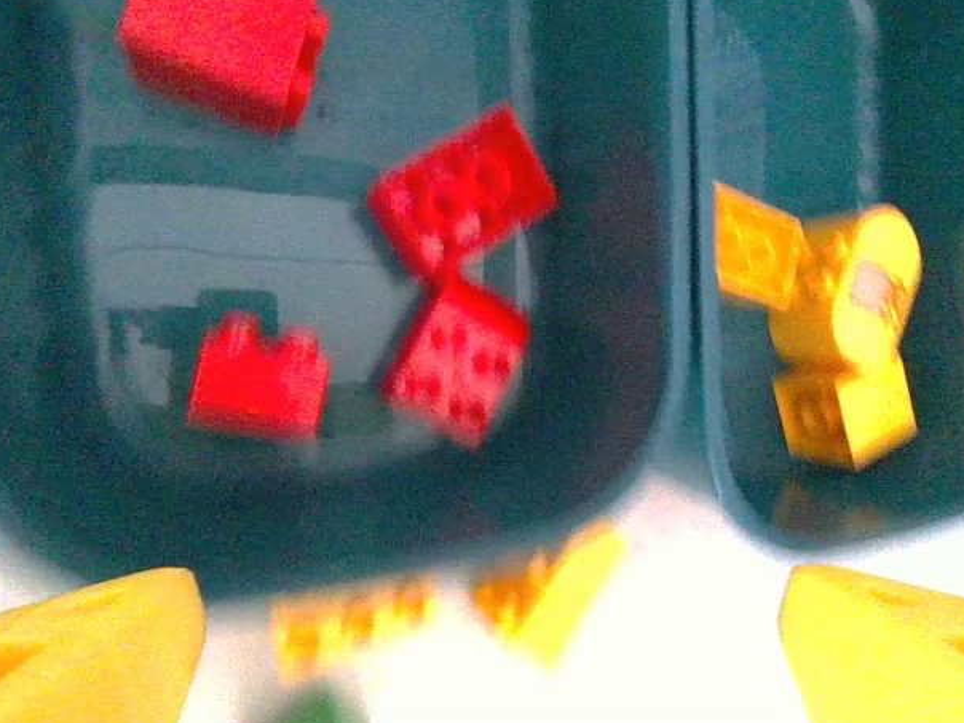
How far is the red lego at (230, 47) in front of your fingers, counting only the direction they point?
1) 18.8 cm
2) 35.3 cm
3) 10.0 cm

3

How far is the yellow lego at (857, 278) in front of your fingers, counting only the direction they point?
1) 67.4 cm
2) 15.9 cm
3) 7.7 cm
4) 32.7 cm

2

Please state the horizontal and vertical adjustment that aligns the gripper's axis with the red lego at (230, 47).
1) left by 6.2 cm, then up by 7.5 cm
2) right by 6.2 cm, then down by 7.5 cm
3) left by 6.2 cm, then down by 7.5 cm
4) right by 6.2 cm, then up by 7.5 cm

1

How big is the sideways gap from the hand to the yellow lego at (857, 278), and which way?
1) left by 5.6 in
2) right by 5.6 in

2

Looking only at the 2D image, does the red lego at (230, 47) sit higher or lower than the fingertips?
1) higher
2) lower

1

